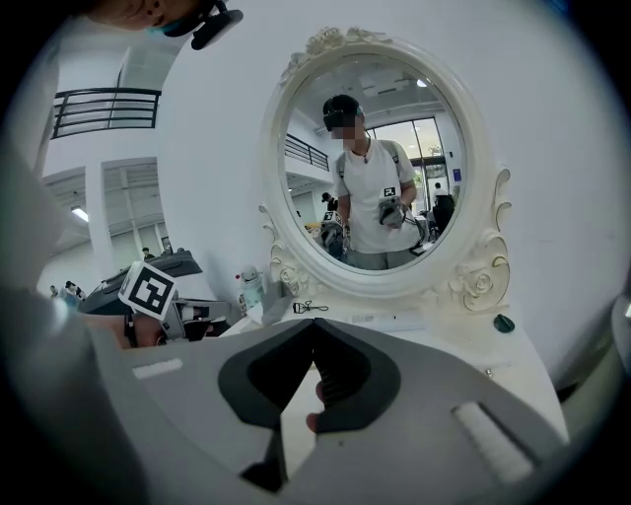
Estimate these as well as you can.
**Is the camera more than 650cm away from the point at 411,137? Format: JSON**
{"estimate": false}

**camera distance: the point at 217,243 less than the point at 266,227? Format: JSON**
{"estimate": false}

**The point at 290,232 and the point at 217,233: how much farther off is the second one (centimetres)? Format: JSON**
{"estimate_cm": 24.2}

